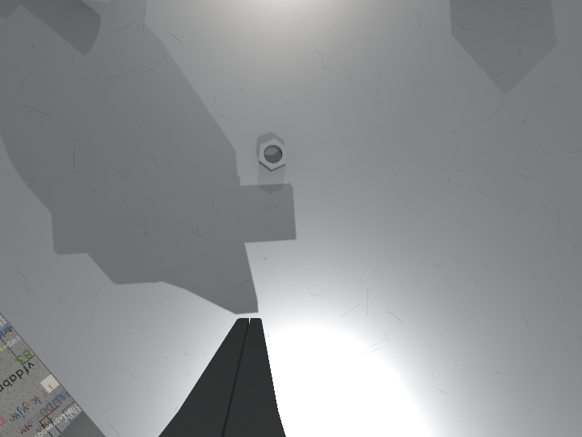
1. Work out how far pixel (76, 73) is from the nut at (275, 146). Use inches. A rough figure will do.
About 4 inches apart.
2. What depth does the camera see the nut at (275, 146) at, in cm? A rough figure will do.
Close to 15 centimeters.
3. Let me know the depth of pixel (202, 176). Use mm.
It's about 155 millimeters away.
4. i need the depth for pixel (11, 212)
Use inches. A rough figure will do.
Estimated at 6 inches.
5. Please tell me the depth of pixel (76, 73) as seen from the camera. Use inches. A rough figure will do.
Roughly 6 inches from the viewpoint.
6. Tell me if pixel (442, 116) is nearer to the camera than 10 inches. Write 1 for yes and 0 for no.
1
